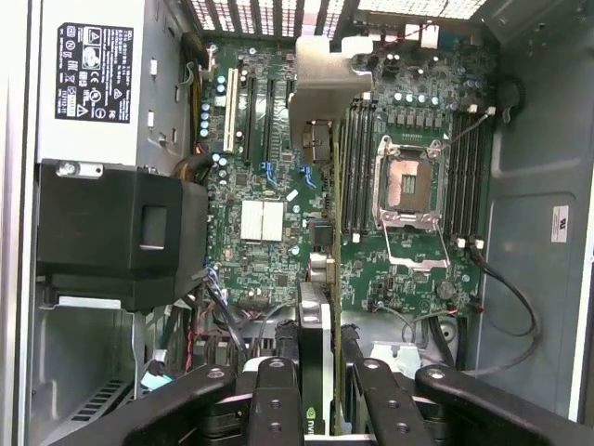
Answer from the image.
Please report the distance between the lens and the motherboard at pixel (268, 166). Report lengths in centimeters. 37.9 centimeters
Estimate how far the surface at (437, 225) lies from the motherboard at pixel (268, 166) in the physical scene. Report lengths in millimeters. 192 millimeters
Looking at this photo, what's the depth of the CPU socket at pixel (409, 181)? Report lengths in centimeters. 39.8 centimeters
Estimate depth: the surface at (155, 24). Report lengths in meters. 0.265 meters
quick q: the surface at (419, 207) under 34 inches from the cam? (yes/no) yes
